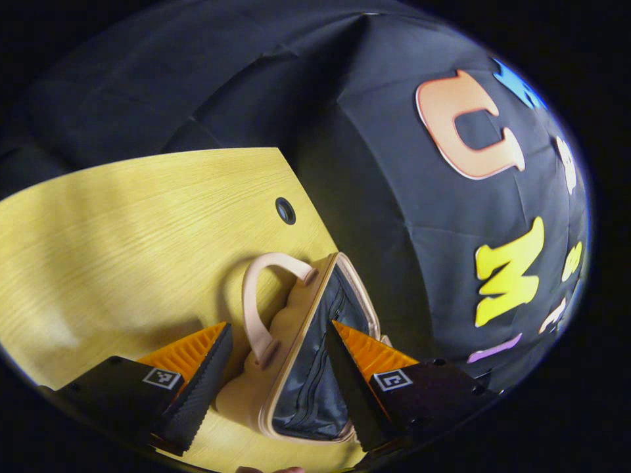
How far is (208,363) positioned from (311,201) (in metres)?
0.380

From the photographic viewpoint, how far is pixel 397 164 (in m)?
0.338

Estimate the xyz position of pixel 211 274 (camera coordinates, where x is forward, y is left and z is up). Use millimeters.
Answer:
(169, 93, -39)

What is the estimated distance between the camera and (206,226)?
0.181 m

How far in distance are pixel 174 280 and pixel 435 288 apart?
51.2cm

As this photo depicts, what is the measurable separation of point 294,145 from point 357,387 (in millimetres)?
413

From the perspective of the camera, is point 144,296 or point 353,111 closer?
point 144,296

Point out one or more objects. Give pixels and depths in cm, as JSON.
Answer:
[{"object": "counter", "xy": [129, 223], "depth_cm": 11.0}]

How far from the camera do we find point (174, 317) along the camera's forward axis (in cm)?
12.1

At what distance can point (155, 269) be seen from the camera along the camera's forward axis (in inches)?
4.80

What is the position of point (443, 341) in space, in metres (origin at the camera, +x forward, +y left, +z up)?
(0.504, -0.436, -0.381)

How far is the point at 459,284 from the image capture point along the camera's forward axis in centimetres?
40.7

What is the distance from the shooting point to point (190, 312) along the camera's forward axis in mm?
135

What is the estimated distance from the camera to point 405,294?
18.27 inches

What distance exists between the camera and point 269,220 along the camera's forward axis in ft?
0.909

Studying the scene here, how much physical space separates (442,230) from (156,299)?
45.9cm

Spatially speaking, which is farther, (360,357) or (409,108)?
(409,108)

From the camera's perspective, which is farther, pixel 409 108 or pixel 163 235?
pixel 409 108
